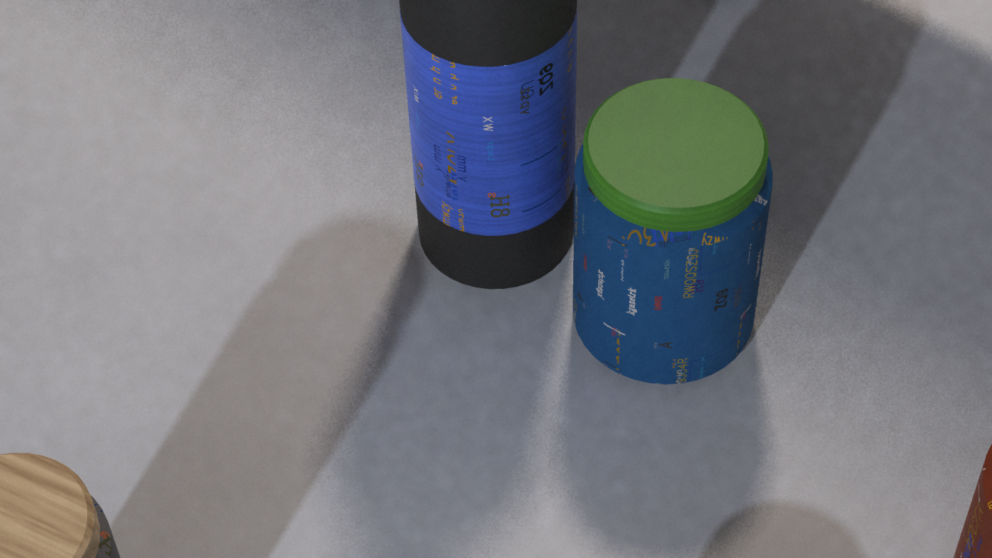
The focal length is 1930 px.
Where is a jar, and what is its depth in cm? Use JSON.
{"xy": [669, 229], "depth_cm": 79.5}
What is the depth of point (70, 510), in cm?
67.5
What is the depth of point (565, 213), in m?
0.906
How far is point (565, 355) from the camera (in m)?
0.894
